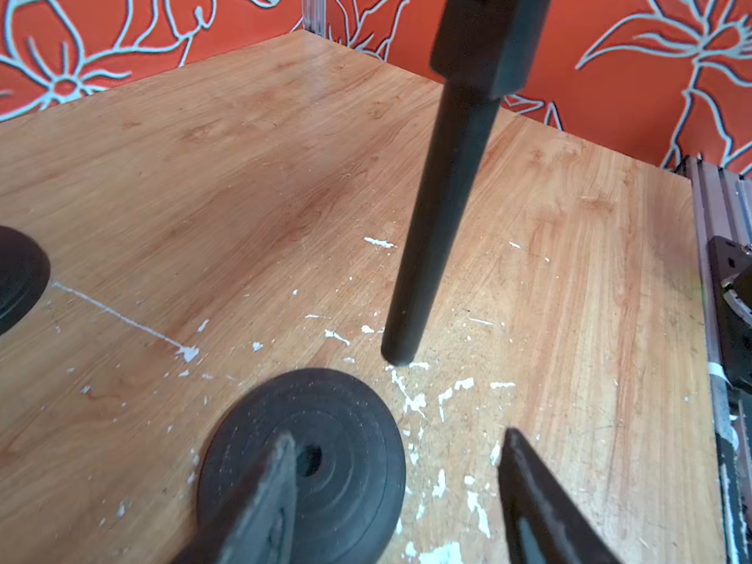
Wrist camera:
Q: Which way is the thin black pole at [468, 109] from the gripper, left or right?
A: Right.
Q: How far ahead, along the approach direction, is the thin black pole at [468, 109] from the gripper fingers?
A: 36mm.
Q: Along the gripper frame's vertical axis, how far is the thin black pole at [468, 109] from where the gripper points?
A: Up: 73mm.
